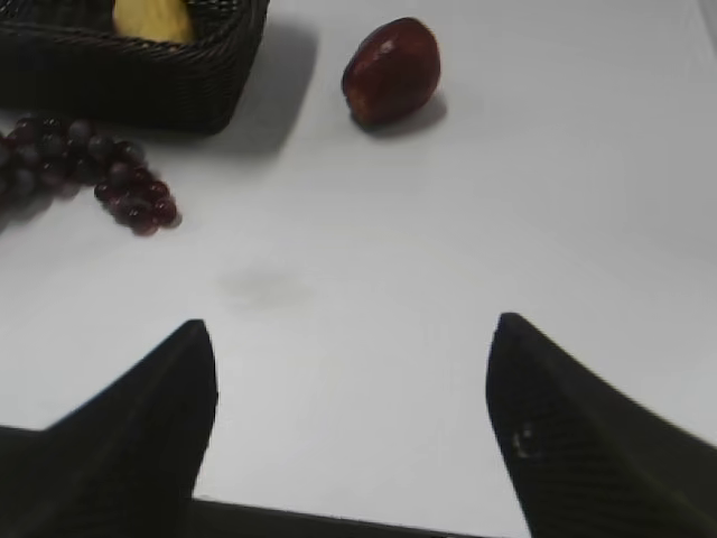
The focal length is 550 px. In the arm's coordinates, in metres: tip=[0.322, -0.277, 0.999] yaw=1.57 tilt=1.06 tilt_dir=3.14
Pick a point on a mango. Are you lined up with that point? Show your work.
Mango: pixel (151, 17)
Where the gripper would land, going straight down: (349, 536)
Offset right in the image ≈ -0.154 m
Offset up in the image ≈ 0.362 m
Image right, in the arm's axes = (cos(yaw), sin(yaw)) = (cos(1.57), sin(1.57)) = (0.001, 1.000)
Image up, in the arm's axes = (-sin(yaw), cos(yaw)) = (-1.000, 0.001)
Move = offset right * image right + offset up * image up = -0.154 * (0.001, 1.000) + 0.362 * (-1.000, 0.001) = (-0.362, -0.154) m
New position = tip + move = (0.322, -0.277) + (-0.362, -0.154) = (-0.040, -0.431) m
Distance to move = sqrt((-0.362)^2 + (-0.154)^2) = 0.393 m
Lined up (within 0.02 m)? 0.393 >= 0.02, so no
